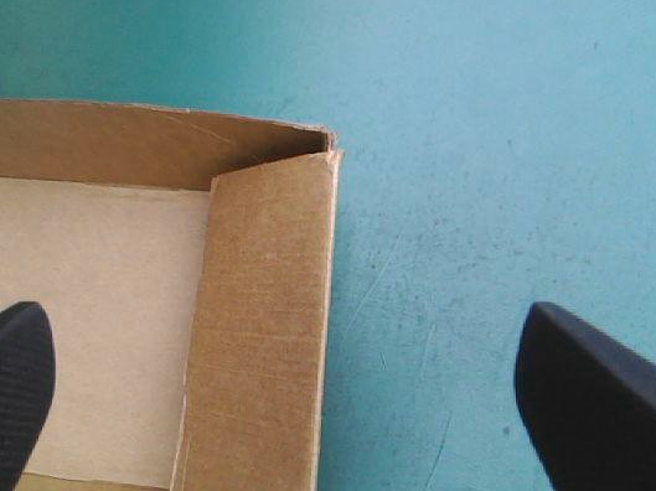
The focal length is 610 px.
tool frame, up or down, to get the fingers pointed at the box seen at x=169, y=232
down

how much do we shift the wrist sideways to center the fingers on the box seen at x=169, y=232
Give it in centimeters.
7.1 centimeters to the left

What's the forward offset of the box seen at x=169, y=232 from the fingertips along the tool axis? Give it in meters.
0.252 meters

